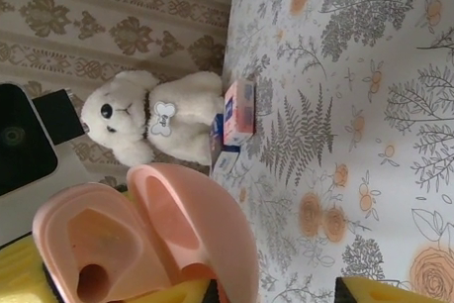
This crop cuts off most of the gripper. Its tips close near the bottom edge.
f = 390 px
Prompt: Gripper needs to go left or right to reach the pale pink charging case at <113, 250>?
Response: left

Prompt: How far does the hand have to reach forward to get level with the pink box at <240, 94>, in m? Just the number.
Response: 0.413

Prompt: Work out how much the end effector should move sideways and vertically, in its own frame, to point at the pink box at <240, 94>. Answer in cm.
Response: left by 3.9, then down by 7.7

